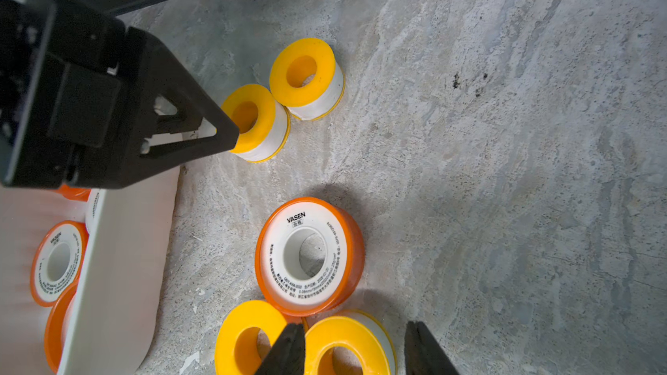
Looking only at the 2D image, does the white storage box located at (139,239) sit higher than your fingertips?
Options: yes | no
yes
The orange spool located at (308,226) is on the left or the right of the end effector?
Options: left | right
left
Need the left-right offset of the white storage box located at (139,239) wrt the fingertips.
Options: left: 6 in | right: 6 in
left: 6 in
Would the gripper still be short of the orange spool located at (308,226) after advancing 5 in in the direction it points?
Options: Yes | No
No
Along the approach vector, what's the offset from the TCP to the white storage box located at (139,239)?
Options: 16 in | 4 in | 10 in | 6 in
4 in
